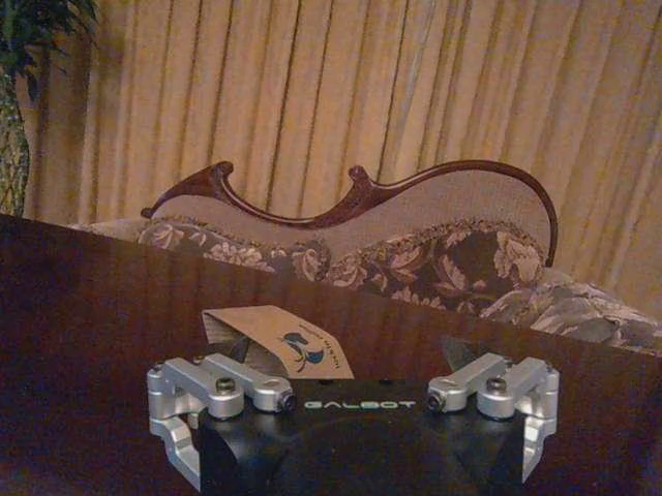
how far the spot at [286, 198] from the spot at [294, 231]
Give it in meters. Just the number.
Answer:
0.615
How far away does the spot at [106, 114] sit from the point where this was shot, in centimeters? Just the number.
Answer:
227.5
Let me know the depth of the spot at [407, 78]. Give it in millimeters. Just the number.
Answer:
2022
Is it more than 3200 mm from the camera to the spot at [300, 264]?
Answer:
No.
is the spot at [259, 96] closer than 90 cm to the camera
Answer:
No.
